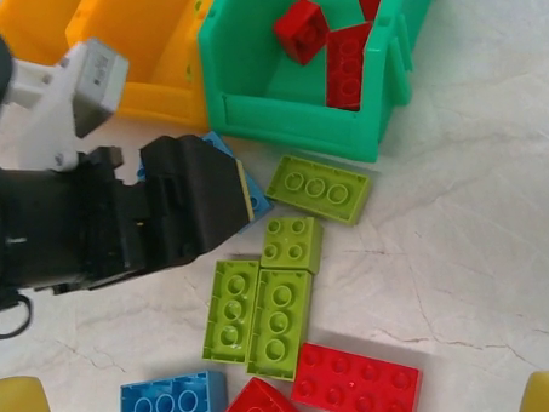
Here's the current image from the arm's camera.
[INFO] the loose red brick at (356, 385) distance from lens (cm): 24.4
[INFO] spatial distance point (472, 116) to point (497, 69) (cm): 3.6
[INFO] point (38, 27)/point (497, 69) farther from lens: point (38, 27)
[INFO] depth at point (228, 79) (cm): 31.9
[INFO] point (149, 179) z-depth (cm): 22.7
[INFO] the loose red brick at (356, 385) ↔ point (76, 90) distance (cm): 20.4
